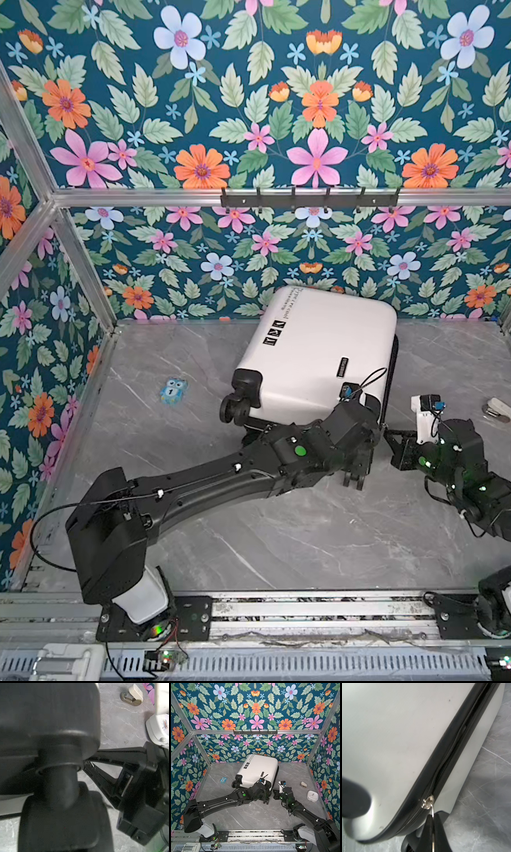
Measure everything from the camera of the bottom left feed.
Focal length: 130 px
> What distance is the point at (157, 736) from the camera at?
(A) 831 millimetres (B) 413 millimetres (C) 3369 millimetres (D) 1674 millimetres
(B)
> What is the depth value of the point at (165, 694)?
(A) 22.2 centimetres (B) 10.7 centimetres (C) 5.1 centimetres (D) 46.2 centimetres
(B)
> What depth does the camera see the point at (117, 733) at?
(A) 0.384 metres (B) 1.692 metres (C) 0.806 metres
(A)
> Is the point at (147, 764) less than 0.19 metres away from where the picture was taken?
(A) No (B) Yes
(B)
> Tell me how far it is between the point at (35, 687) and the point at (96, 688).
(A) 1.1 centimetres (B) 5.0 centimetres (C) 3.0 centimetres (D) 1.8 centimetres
(C)
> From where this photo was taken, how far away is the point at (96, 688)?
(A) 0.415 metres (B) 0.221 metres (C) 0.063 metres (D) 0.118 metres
(C)
